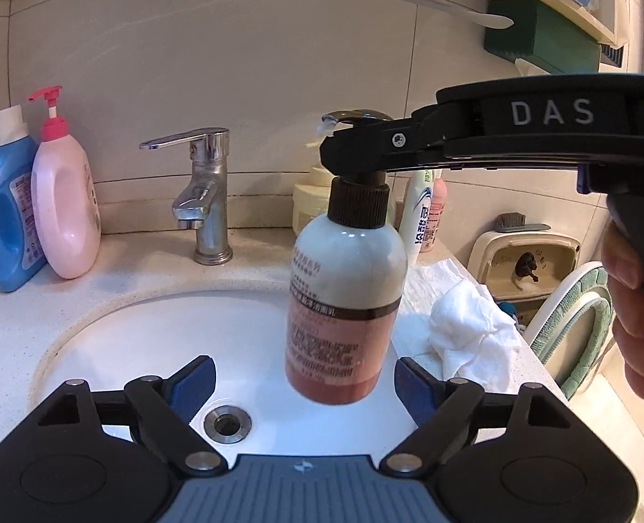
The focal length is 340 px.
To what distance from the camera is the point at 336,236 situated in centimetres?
14.7

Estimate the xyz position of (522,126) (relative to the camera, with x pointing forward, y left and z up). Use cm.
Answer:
(6.7, -4.8, 3.3)

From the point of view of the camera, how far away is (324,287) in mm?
150

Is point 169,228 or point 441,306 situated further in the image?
point 169,228

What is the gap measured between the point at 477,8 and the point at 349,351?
55.7cm

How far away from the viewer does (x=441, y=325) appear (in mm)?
307

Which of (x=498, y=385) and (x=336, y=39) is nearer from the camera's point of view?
(x=498, y=385)

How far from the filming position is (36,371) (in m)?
0.230

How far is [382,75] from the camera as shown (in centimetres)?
43.9

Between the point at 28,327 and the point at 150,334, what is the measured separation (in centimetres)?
15.5

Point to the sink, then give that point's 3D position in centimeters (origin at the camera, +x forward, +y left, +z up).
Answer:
(97, 322), at (32.4, 25.4, -6.7)

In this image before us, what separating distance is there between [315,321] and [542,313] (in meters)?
0.500

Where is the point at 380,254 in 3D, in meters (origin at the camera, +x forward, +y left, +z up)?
(0.144, -0.025, 0.003)

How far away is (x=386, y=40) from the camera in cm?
41.0

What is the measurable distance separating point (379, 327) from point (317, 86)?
1.274 ft

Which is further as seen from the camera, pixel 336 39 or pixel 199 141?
pixel 336 39

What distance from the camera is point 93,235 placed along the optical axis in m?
0.371

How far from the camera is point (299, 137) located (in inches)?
18.40
